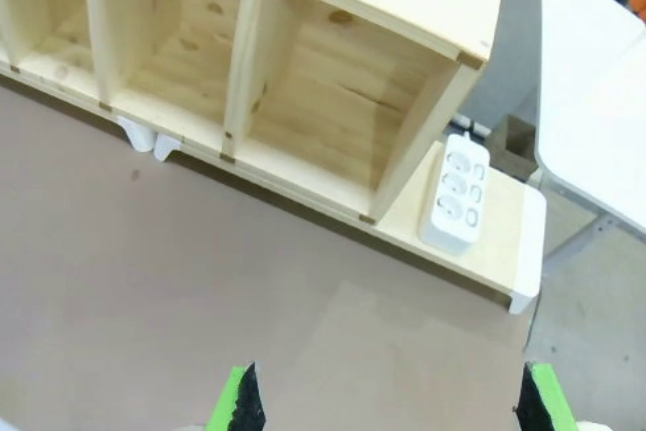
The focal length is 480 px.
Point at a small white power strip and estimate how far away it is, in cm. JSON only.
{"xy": [456, 192], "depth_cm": 62.6}
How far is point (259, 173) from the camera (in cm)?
57.0
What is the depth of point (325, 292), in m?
0.596
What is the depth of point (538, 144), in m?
0.911
